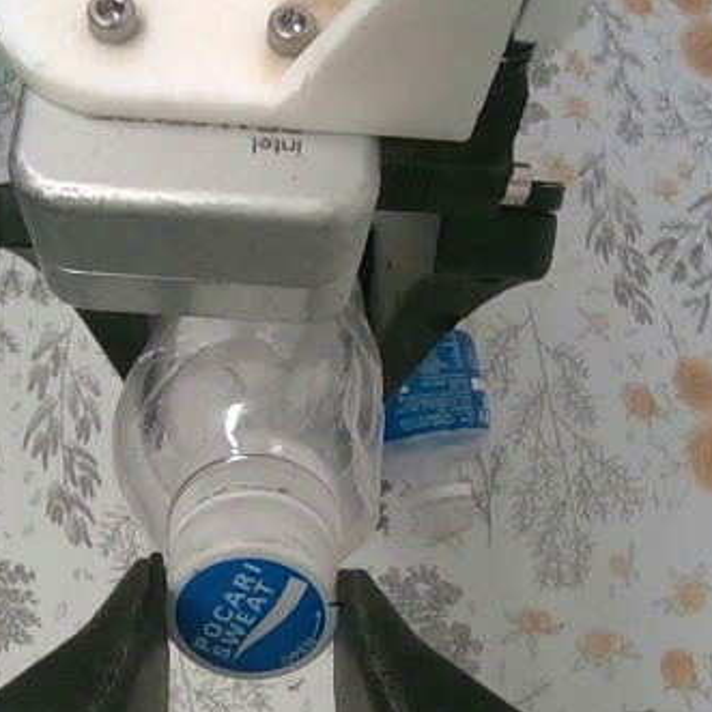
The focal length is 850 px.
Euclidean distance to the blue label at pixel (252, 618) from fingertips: 0.6 inches
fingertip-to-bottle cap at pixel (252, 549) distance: 0.7 inches
